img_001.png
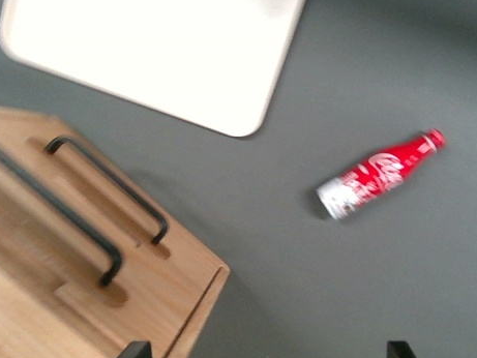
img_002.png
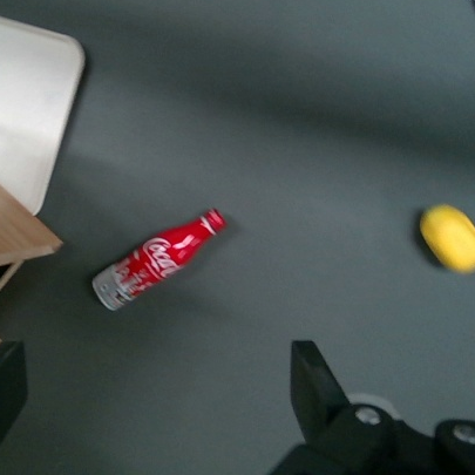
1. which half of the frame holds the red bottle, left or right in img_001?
Right.
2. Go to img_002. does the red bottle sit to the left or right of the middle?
Left.
